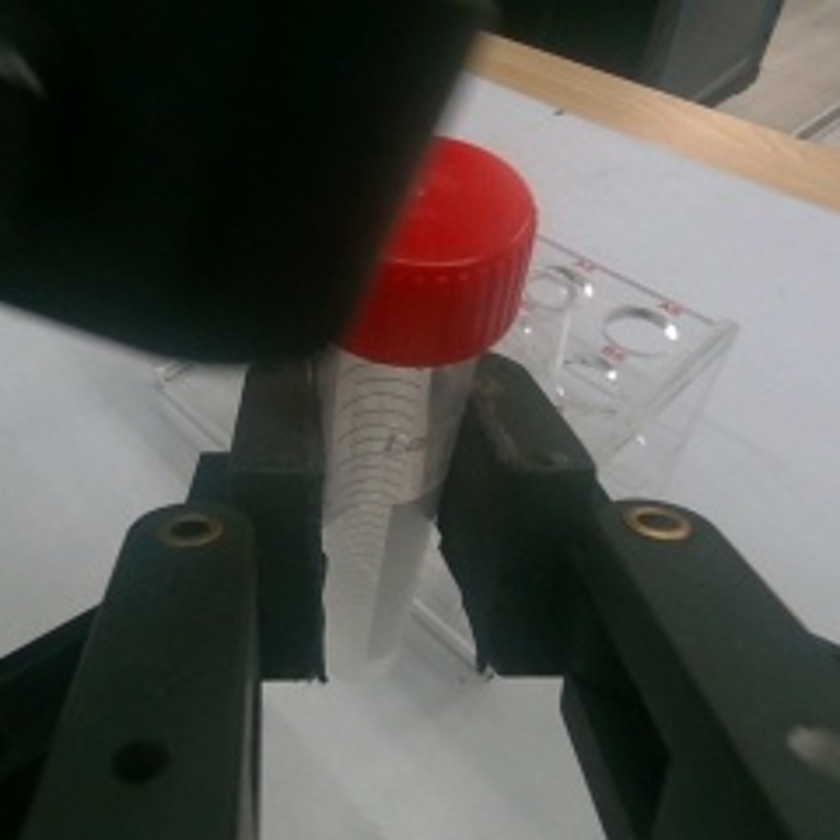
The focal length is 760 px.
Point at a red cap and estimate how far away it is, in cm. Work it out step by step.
Location: (442, 302)
Opposite edges: (410, 364), (506, 165)
Apparent size = √((506 - 410)² + (364 - 165)²) = 221 px
Physical size ≈ 1.8 cm
Depth = focal length · physical size / apparent size = 760 · 1.8 / 221 = 6.2 cm
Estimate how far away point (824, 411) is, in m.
0.26
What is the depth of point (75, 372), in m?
0.28
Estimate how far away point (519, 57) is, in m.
0.51
